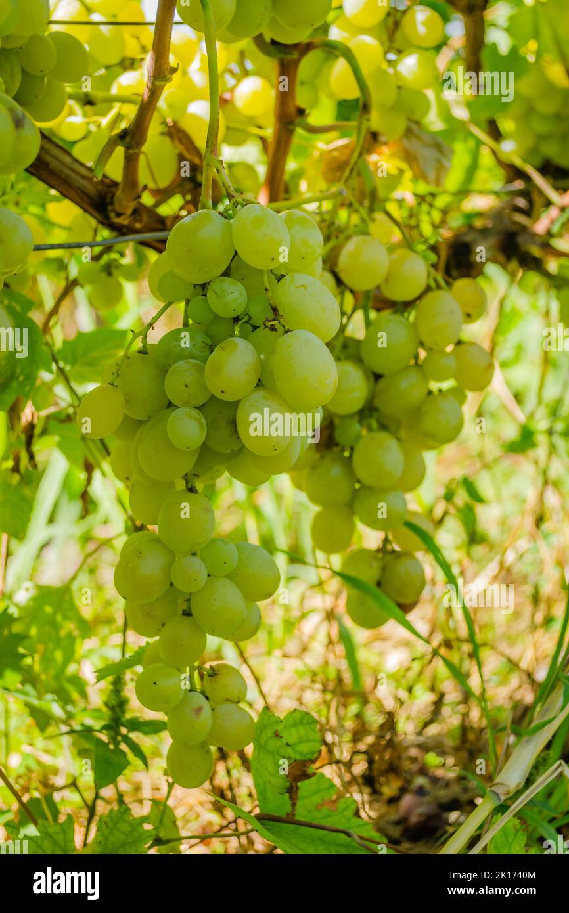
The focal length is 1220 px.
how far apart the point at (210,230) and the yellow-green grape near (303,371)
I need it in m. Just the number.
0.051
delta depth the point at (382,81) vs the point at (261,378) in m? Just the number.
0.131
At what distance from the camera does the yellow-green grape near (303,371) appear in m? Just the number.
0.353
